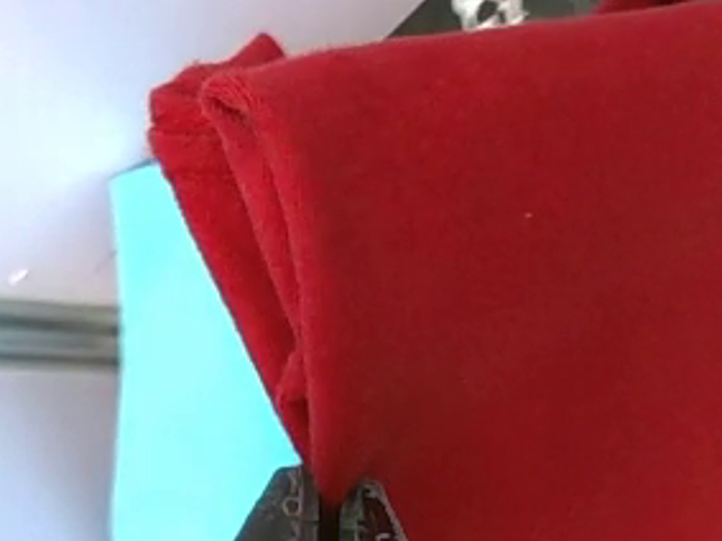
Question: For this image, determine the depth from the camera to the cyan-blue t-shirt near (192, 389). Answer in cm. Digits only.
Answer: 49.0

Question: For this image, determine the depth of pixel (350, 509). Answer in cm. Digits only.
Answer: 12.3

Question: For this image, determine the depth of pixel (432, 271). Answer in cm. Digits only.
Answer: 14.4

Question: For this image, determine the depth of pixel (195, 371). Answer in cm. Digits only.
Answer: 49.0

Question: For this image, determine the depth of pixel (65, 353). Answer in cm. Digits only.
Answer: 60.1

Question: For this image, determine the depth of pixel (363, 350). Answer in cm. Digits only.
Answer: 13.5

